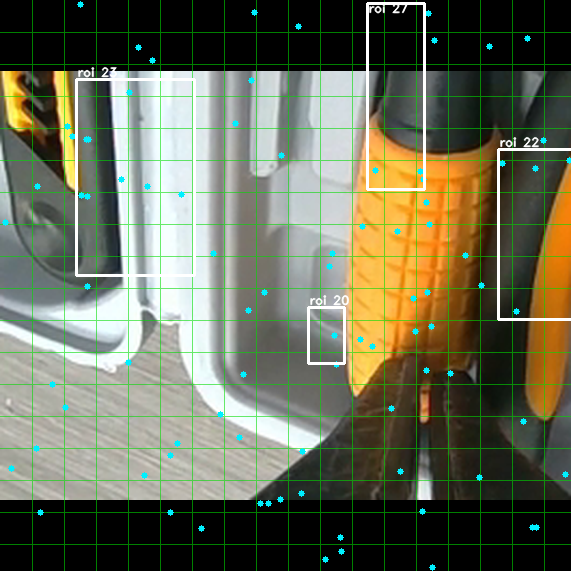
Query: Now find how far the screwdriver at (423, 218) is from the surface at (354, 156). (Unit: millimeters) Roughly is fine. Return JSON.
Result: {"answer_mm": 19}
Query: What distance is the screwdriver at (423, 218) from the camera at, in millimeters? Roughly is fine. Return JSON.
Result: {"answer_mm": 128}
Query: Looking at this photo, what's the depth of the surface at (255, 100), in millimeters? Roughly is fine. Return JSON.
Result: {"answer_mm": 144}
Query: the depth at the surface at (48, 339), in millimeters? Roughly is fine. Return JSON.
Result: {"answer_mm": 192}
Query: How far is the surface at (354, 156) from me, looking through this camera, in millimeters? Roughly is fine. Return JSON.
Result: {"answer_mm": 142}
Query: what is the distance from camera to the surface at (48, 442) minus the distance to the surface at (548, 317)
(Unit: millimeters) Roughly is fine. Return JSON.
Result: {"answer_mm": 128}
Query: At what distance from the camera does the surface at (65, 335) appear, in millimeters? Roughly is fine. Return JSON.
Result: {"answer_mm": 193}
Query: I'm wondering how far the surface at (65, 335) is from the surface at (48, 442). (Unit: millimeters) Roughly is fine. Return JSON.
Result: {"answer_mm": 74}
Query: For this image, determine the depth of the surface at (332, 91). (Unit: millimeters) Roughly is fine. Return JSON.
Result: {"answer_mm": 138}
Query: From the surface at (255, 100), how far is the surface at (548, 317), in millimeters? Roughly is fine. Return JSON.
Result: {"answer_mm": 55}
